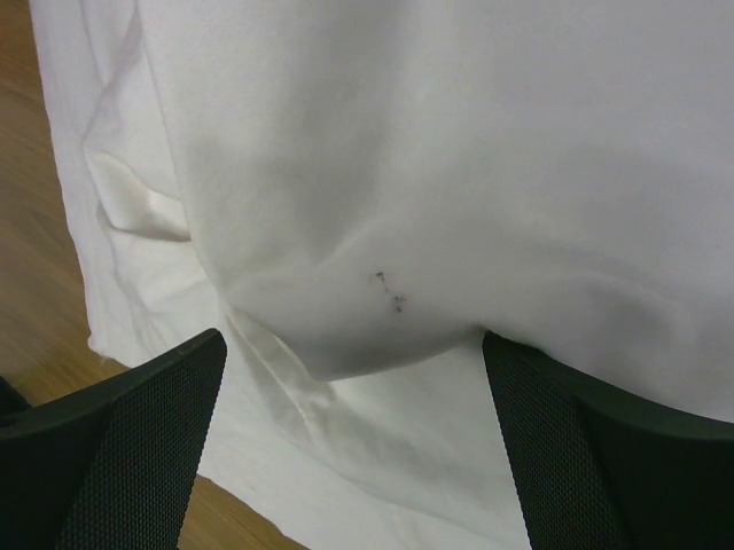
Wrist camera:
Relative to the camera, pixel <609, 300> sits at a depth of 128 mm.
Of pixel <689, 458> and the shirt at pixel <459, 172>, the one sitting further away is the shirt at pixel <459, 172>.
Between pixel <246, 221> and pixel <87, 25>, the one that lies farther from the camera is pixel <87, 25>.
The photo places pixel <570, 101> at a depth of 122 mm.
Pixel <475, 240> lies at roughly 143 mm from the camera.
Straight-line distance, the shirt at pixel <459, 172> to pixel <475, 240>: 22 mm.
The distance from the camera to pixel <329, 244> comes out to 163 mm.
